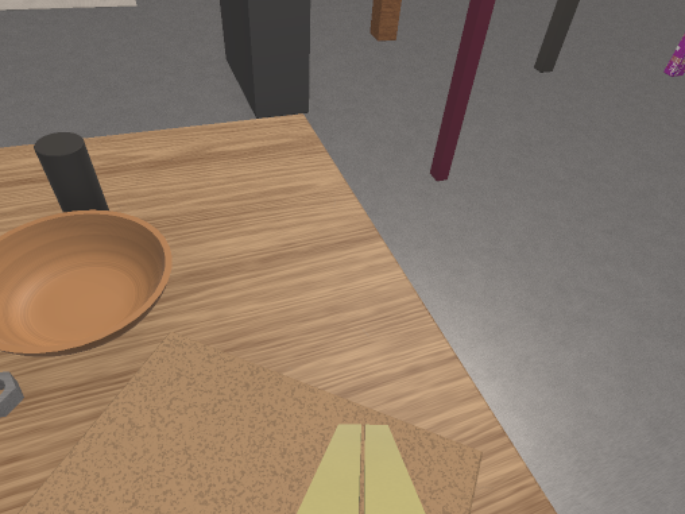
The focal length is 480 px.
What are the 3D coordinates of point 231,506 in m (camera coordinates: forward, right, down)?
(0.152, -0.035, 0.080)

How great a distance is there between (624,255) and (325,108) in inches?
54.60

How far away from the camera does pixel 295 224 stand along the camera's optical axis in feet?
0.961

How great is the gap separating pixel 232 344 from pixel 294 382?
0.054 meters

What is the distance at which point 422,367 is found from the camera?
225 millimetres

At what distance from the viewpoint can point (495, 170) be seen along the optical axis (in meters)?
1.976

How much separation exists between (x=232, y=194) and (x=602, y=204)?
74.98 inches

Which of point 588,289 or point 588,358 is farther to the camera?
point 588,289

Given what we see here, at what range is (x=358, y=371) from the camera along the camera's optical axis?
22.2 centimetres

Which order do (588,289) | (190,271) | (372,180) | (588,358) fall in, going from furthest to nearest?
(372,180), (588,289), (588,358), (190,271)

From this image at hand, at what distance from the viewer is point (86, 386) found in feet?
0.685

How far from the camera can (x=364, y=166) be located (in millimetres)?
1928

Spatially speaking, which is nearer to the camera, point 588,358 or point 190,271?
point 190,271

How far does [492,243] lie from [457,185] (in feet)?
1.099

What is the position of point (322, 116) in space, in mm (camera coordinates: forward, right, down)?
(2182, -83, -619)

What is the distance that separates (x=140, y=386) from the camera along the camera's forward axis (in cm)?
18.1

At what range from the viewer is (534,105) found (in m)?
2.421
